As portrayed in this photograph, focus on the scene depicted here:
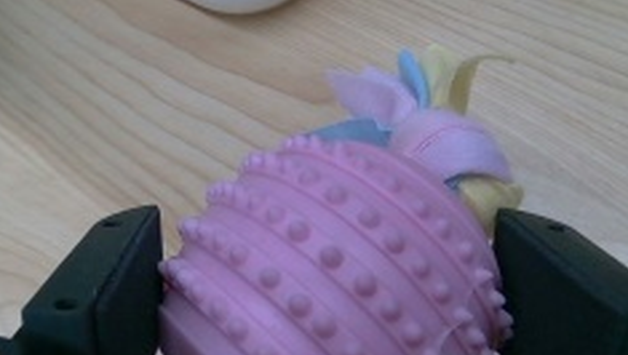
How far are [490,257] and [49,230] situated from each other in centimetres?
15.6

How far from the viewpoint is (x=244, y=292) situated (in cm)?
7.7

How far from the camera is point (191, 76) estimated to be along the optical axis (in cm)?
21.3

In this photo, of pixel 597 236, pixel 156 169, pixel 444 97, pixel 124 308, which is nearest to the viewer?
pixel 124 308

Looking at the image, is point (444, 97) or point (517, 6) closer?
point (444, 97)

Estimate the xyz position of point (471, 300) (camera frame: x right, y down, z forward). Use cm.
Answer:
(2.2, 1.8, 8.3)

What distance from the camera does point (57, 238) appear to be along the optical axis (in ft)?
0.62

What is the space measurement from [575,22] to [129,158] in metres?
0.16

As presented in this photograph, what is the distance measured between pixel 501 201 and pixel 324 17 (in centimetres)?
13.5

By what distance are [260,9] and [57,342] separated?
0.17 metres

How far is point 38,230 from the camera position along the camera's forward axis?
0.630ft

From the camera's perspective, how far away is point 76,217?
0.19 metres

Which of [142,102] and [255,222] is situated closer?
[255,222]

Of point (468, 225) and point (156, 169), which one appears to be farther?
point (156, 169)

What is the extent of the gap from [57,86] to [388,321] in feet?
0.62

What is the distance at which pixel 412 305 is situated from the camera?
0.253 feet

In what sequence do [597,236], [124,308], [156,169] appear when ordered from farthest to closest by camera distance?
[156,169]
[597,236]
[124,308]

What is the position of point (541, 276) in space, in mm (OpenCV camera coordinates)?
(33, 14, 85)

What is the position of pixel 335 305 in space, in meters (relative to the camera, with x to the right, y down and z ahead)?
(0.003, 0.017, 0.075)

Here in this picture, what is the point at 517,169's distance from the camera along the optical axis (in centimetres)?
18.2

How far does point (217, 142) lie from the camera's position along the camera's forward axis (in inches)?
7.84

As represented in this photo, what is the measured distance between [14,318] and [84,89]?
0.09m

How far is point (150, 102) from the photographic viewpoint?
8.28 inches
